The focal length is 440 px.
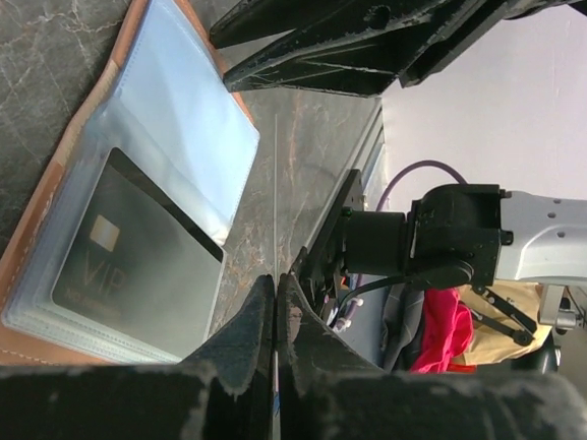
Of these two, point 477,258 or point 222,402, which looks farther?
point 477,258

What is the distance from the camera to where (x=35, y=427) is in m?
0.030

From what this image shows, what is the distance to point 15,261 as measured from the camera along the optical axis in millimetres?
120

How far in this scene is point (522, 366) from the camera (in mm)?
1390

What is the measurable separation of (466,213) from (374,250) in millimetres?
84

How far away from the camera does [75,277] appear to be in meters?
0.128

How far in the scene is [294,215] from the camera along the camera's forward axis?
1.114 ft

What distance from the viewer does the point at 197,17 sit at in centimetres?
20.5

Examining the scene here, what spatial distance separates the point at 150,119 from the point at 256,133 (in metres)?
0.095

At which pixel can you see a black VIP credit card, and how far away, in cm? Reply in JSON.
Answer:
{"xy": [137, 278], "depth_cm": 15.2}

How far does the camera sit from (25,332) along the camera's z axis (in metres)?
0.123

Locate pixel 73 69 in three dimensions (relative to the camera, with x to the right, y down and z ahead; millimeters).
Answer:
(-72, -49, 141)

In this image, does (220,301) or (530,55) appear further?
(530,55)

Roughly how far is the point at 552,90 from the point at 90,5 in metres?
0.599

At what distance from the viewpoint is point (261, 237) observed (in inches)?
11.18

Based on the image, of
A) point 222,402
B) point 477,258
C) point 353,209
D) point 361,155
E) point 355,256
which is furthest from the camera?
point 361,155

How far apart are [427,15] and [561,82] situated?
19.80 inches

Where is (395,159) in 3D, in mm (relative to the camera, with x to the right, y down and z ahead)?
(162, -97, 711)
